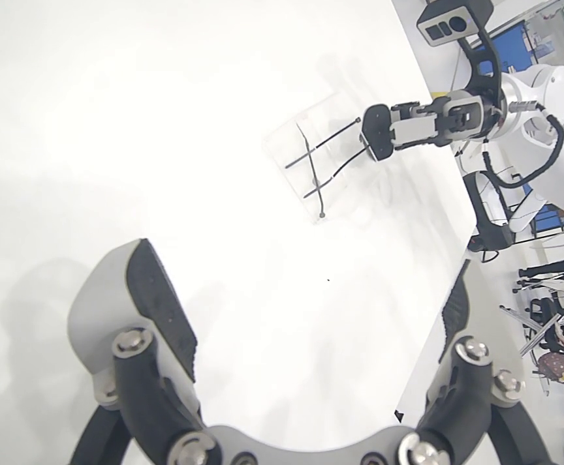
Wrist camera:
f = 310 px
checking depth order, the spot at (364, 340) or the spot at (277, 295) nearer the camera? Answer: The spot at (277, 295).
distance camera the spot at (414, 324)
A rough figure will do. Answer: 37 cm.
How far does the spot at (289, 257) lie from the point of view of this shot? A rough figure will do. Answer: 25 cm.
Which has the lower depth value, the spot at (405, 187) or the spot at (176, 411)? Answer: The spot at (176, 411).
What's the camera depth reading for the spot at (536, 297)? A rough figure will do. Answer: 299 cm.
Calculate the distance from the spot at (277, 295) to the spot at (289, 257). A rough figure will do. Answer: 4 cm.
